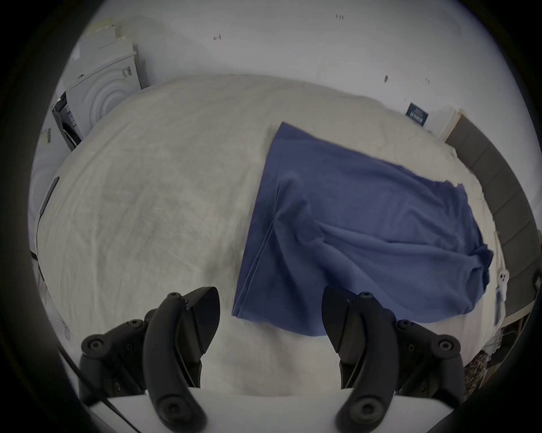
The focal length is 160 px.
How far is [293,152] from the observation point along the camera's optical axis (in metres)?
0.232

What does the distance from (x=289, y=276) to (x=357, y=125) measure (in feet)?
1.372

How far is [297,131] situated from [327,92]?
0.498 metres

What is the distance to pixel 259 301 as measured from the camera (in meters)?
0.133

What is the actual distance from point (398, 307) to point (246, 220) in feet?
0.688

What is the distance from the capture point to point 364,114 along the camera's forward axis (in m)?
0.411

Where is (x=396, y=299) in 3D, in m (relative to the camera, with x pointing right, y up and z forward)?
(0.149, -0.099, 0.135)

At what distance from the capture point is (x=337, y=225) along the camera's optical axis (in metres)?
0.179

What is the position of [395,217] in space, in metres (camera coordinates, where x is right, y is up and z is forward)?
(0.185, -0.001, 0.193)

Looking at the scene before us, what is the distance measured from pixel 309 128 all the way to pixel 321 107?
6.95 inches

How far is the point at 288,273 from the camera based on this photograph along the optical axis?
0.147 m

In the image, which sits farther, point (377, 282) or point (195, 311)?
point (377, 282)

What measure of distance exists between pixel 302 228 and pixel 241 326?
0.116m

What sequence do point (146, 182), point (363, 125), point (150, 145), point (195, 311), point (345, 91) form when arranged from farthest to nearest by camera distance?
point (345, 91)
point (363, 125)
point (150, 145)
point (146, 182)
point (195, 311)

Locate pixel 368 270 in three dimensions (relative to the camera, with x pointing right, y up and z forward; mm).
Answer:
(109, -60, 153)

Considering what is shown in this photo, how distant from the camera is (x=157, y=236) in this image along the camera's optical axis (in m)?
0.157

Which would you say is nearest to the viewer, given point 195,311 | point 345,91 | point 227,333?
point 195,311

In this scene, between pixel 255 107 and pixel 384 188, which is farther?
pixel 255 107

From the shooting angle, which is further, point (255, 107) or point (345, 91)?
point (345, 91)

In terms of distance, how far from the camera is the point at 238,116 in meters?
0.298

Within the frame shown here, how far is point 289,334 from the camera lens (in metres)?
0.120

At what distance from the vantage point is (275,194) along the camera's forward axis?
0.191m

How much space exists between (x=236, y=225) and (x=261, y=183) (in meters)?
0.063
